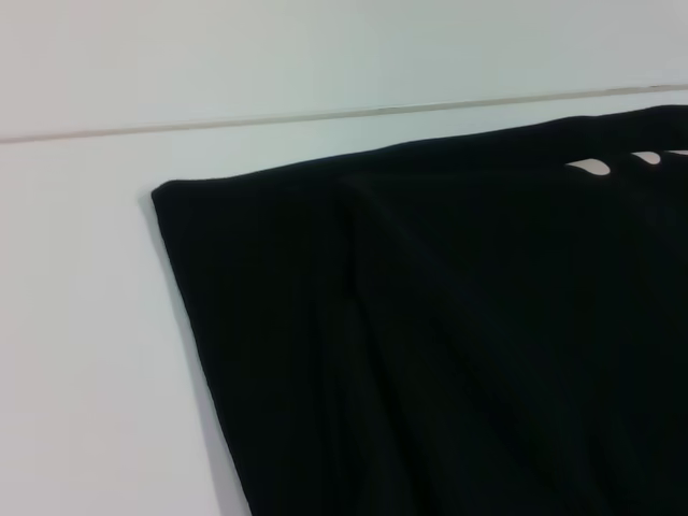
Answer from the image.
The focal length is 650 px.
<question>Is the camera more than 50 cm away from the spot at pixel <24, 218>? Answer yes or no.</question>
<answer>No</answer>
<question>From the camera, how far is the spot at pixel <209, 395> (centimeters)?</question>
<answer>22.5 cm</answer>
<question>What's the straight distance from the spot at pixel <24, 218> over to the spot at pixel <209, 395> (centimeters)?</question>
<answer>9.8 cm</answer>
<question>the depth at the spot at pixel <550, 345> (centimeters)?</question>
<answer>25.7 cm</answer>
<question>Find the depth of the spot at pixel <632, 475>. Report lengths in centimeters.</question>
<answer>23.6 cm</answer>
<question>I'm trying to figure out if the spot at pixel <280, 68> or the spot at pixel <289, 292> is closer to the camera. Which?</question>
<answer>The spot at pixel <289, 292></answer>
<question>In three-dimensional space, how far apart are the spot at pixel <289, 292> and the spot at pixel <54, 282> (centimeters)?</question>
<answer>8.4 cm</answer>
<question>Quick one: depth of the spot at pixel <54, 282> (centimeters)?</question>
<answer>23.6 cm</answer>
